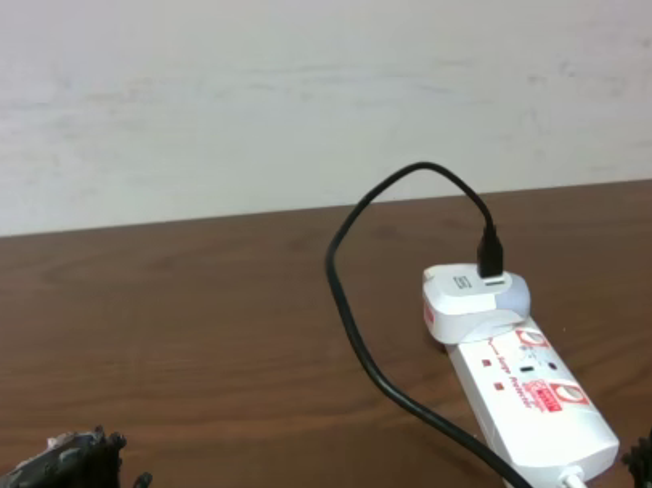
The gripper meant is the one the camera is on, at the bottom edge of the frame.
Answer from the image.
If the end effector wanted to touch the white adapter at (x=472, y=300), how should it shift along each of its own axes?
right: 0.068 m, down: 0.078 m and forward: 0.233 m
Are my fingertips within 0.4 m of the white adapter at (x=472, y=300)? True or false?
true
